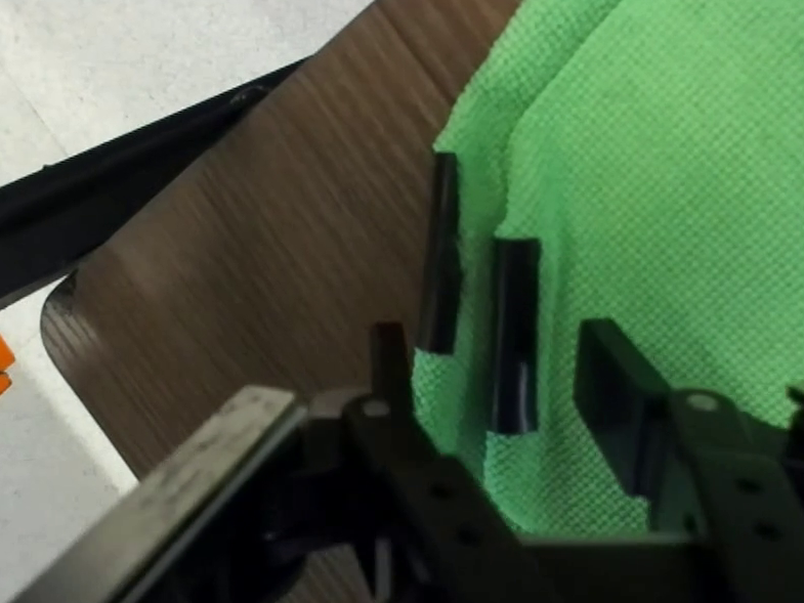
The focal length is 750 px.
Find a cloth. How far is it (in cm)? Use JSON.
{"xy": [764, 176], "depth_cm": 16.3}
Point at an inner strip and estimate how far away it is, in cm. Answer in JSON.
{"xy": [516, 341], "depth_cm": 17.5}
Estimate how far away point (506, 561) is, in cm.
8.1
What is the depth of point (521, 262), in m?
0.173
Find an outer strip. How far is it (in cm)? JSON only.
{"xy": [440, 257], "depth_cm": 17.9}
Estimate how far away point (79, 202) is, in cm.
20.8
